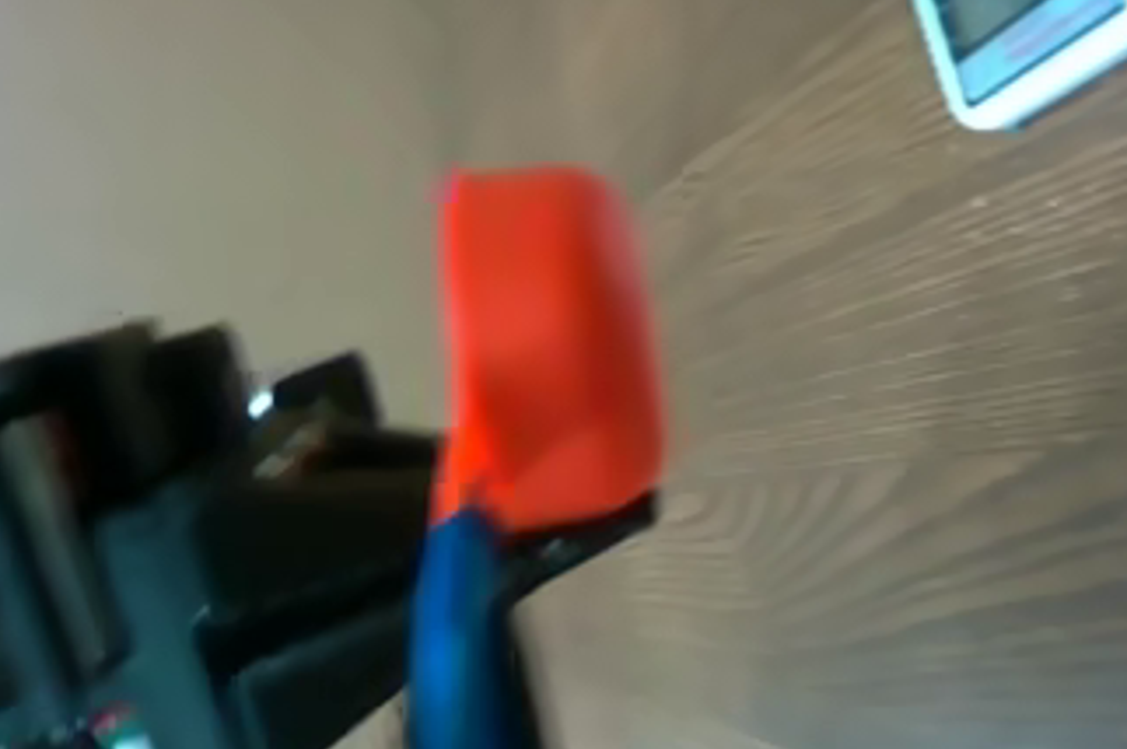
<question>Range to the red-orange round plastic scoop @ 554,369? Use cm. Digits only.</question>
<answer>17.2</answer>
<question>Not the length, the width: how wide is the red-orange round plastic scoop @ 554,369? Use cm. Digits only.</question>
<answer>3.2</answer>
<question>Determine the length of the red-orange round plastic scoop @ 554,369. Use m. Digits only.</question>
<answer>0.058</answer>
